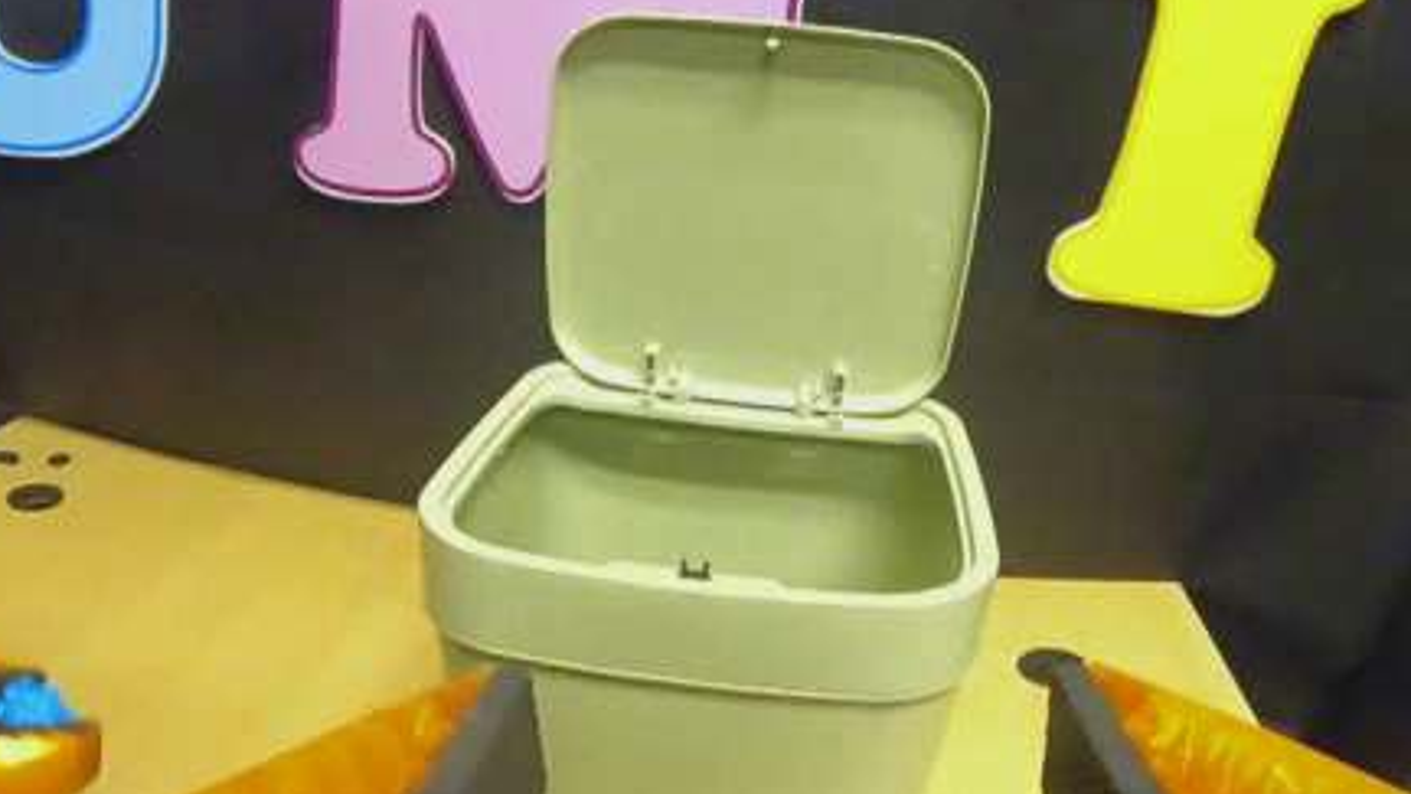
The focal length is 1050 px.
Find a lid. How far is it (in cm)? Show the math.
Position in the image: (769, 151)
Edge pixels: (546, 191), (972, 232)
Size in the image = √((972 − 546)² + (232 − 191)²) = 428 px
Real size ≈ 19.1 cm
Distance = focal length × real size / size in the image = 1050 × 19.1 / 428 = 46.9 cm
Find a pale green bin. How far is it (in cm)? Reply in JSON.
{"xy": [710, 517], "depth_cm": 54.5}
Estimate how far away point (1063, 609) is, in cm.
77.4
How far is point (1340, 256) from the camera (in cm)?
64.2
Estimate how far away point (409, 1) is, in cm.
58.9
